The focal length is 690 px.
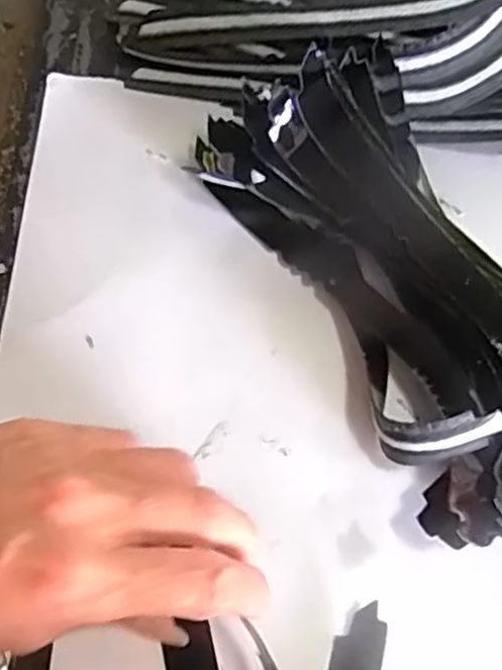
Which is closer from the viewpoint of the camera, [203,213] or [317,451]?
[317,451]

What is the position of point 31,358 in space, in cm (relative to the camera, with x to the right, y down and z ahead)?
(-9.3, 1.0, 28.1)

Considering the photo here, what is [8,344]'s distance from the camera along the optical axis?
28.2 cm

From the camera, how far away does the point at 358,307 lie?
0.998ft

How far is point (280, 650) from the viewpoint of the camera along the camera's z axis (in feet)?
0.82

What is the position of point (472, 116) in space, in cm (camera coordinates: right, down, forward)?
(10.2, -10.2, 34.2)

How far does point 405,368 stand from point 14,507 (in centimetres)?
17.5

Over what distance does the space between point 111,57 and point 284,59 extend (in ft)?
0.30

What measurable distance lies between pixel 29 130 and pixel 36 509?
21.6cm

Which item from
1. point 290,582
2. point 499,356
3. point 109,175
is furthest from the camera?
point 109,175

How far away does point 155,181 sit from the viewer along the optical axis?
32.6cm

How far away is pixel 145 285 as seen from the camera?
0.978 feet

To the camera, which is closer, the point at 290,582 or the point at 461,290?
the point at 290,582

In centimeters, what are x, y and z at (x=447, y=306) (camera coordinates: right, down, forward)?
(8.0, -1.1, 29.8)

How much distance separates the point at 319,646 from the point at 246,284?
149 millimetres

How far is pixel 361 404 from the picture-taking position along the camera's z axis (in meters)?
0.29

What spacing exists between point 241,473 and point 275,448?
0.02m

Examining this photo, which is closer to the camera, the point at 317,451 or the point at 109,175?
the point at 317,451

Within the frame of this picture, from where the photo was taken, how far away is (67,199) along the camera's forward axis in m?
0.32

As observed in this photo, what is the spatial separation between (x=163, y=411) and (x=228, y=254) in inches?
3.10

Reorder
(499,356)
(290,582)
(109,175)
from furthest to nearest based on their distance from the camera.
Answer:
(109,175) > (499,356) > (290,582)

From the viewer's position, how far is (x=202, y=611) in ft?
0.65

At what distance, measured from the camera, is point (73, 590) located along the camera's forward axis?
0.583ft
